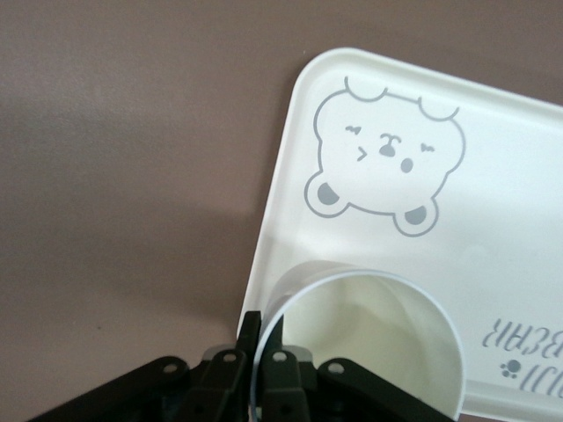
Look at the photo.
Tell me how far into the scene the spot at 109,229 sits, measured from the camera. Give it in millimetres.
About 224 millimetres
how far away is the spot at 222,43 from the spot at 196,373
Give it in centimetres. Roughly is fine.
About 19 centimetres
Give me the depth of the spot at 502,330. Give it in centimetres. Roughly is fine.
About 25 centimetres
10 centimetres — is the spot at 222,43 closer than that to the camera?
No
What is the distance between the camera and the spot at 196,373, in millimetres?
About 117 millimetres
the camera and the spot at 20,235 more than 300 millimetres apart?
No
